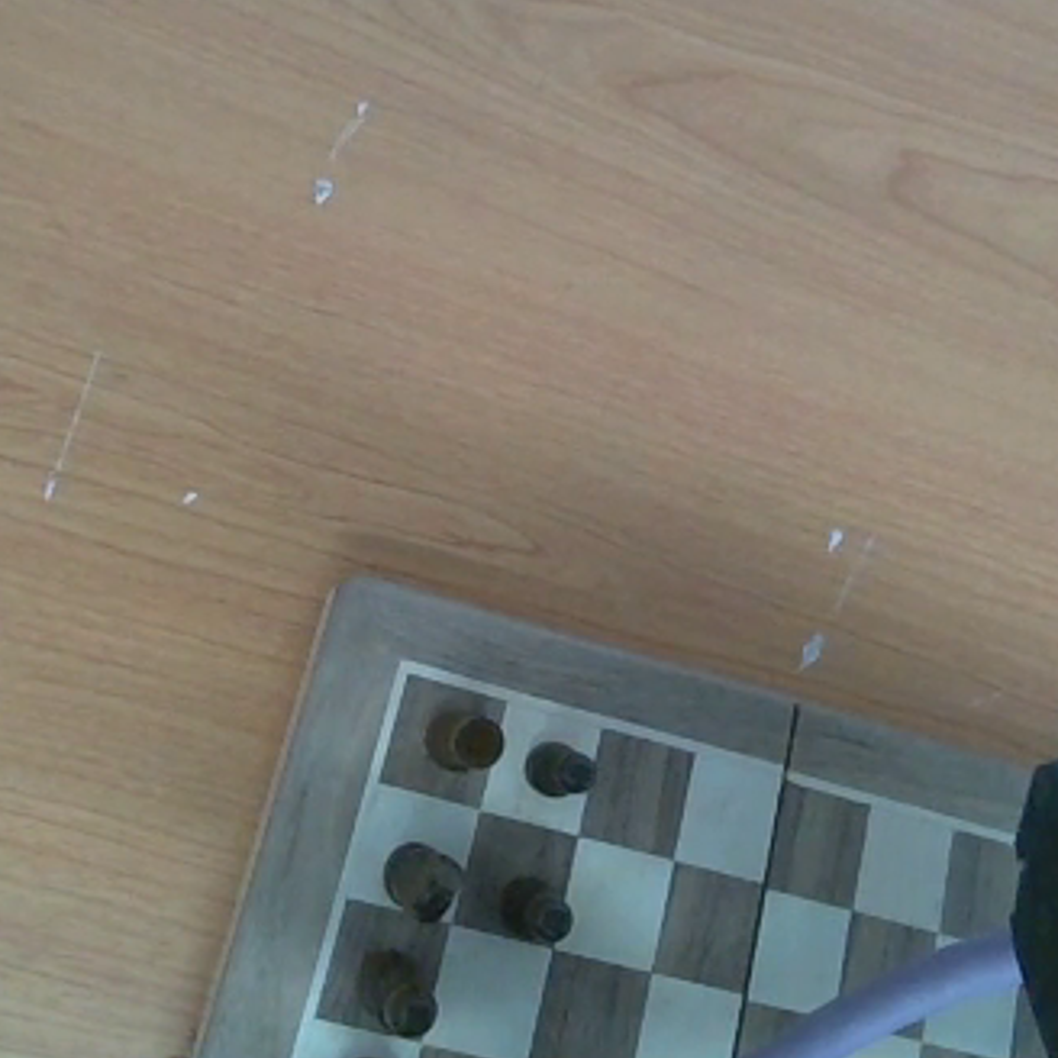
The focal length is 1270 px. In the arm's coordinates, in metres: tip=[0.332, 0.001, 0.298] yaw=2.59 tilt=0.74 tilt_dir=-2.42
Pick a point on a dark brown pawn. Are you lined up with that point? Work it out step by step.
Dark brown pawn: at (424, 878)
Going straight down, the gripper lands at: (235, 760)
Offset right in the picture ≈ 0.044 m
Offset up in the picture ≈ -0.028 m
Picture right, in the arm's axes = (cos(yaw), sin(yaw)) = (cos(2.59), sin(2.59)) = (-0.852, 0.524)
Picture up, in the arm's axes = (-sin(yaw), cos(yaw)) = (-0.524, -0.852)
Move = offset right × picture right + offset up × picture up = 0.044 × (-0.852, 0.524) + (-0.028) × (-0.524, -0.852) = (-0.023, 0.047) m
Goal = tip + move = (0.332, 0.001) + (-0.023, 0.047) = (0.309, 0.048) m
Distance to move = √((-0.023)² + 0.047²) = 0.052 m
Lined up (within 0.02 m)? 0.052 ≥ 0.02, so no
